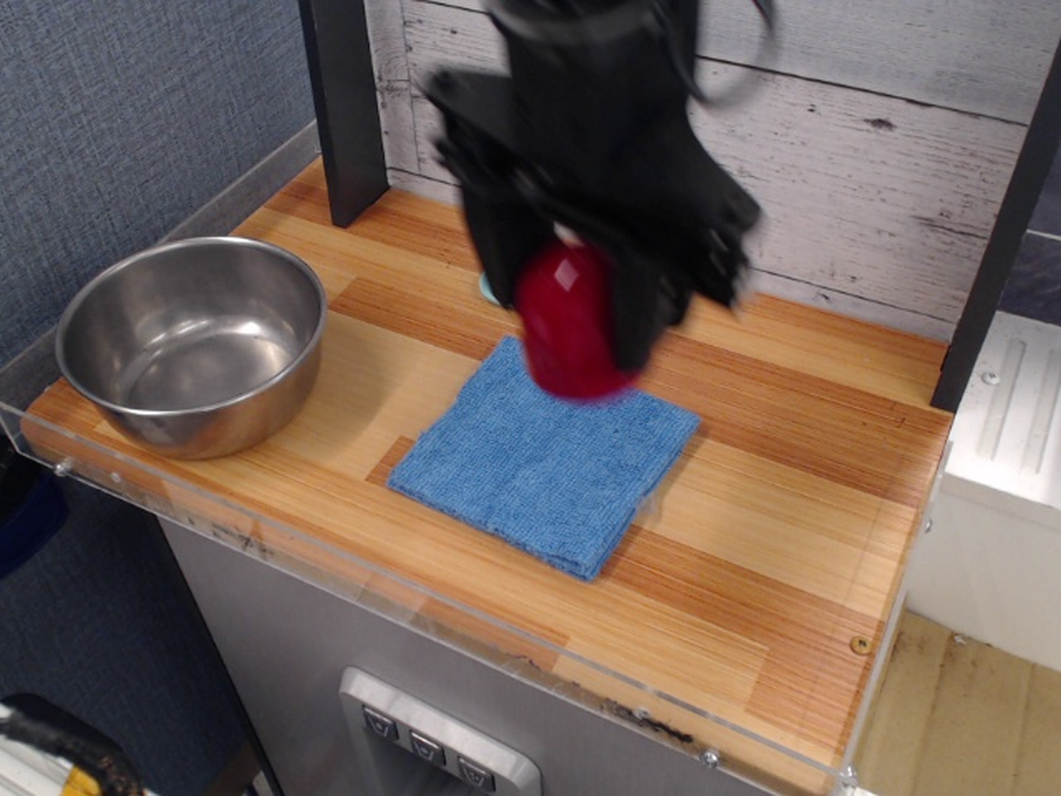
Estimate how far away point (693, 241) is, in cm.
26.2
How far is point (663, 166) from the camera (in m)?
0.253
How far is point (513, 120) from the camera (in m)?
0.254
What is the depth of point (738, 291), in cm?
26.1
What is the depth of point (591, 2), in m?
0.211
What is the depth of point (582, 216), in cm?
27.4
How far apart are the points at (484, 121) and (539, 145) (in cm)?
2.3
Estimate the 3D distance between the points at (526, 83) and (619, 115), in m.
0.023
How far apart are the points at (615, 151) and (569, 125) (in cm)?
1.4
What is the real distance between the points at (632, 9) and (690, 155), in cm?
4.8
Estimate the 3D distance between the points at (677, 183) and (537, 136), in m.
0.037
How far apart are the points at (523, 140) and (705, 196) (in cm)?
4.9
